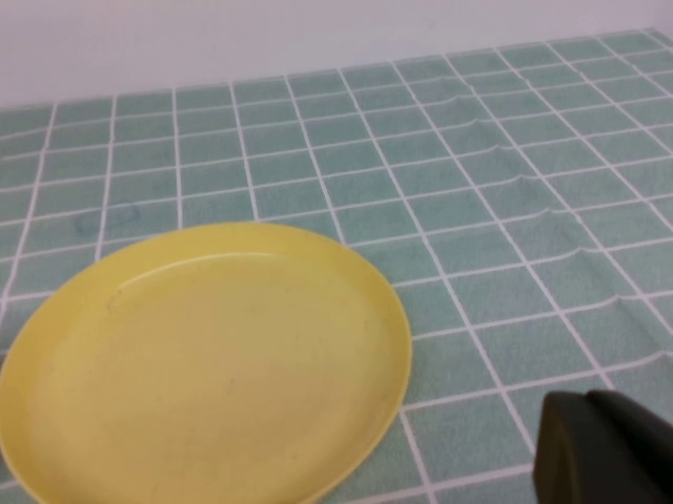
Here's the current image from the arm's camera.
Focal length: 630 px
1. Please tell me the depth of the yellow plate at <201, 368> as seen from the camera. (in mm) Just the number.
333
2. What's the as-the-crow-flies distance from the spot at pixel <468, 274> to the yellow plate at <201, 368>? (in mm) Just the number.
171
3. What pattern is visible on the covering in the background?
It has a grid of thin, pale lines.
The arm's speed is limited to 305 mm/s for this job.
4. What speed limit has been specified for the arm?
305 mm/s
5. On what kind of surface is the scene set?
A flat, grey-green checked surface
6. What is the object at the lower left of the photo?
A yellow plate
